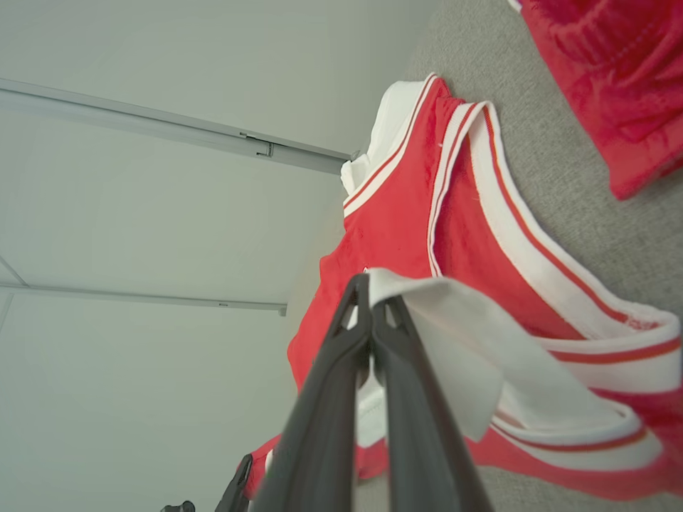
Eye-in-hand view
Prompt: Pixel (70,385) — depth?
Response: 134 cm

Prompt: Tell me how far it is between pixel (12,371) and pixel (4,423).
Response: 18 cm

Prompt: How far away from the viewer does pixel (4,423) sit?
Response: 122 cm

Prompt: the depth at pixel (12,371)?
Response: 129 cm

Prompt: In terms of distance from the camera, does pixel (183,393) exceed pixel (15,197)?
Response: yep

